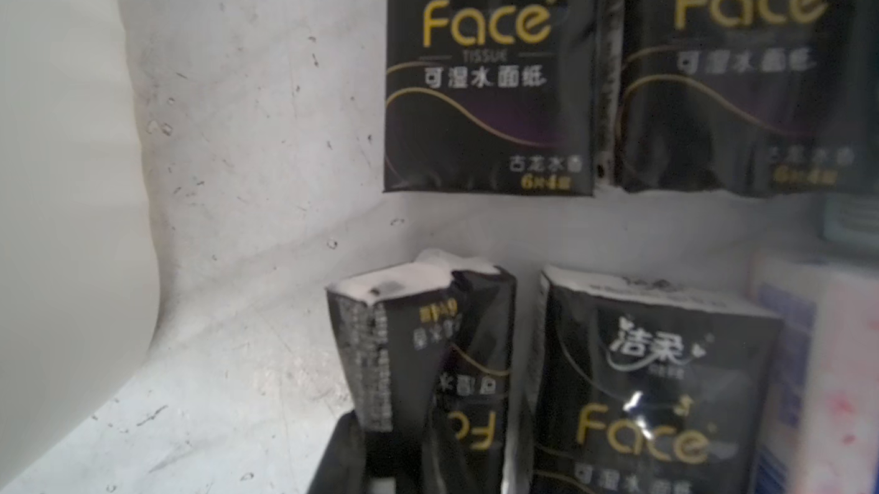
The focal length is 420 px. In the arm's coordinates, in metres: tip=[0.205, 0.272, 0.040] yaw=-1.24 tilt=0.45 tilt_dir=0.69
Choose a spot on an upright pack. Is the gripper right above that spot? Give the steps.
Upright pack: at (425, 340)
Where the gripper would land: (398, 434)
Offset right in the picture ≈ 0.008 m
Offset up in the picture ≈ 0.027 m
Picture right, in the arm's axes = (cos(yaw), sin(yaw)) = (cos(-1.24), sin(-1.24)) = (0.325, -0.946)
Picture up, in the arm's axes = (-sin(yaw), cos(yaw)) = (0.946, 0.325)
Move = offset right × picture right + offset up × picture up = 0.008 × (0.325, -0.946) + 0.027 × (0.946, 0.325) = (0.028, 0.001) m
New position = tip + move = (0.205, 0.272) + (0.028, 0.001) = (0.233, 0.273) m
Length of the move = √(0.028² + 0.001²) = 0.028 m
Lined up (within 0.02 m)? 0.028 ≥ 0.02, so no
